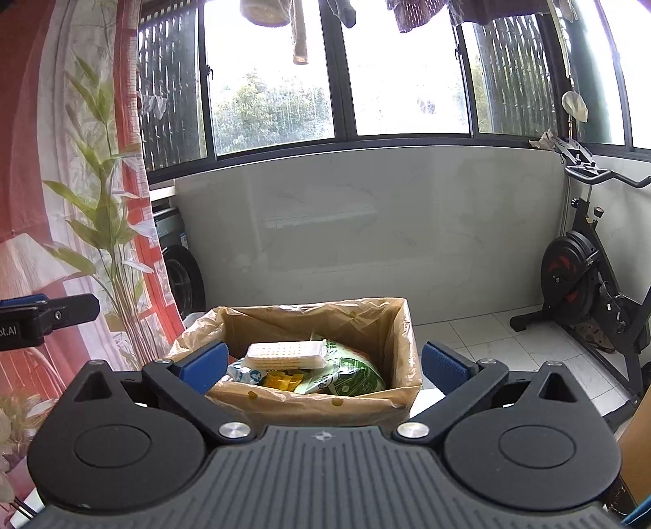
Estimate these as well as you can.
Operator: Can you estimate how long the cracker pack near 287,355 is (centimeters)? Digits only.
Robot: 10.3
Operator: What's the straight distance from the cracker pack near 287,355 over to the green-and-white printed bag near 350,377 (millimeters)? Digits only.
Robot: 82
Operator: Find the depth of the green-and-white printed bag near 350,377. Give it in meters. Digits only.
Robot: 0.351
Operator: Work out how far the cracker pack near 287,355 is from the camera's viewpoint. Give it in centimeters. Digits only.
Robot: 36.6
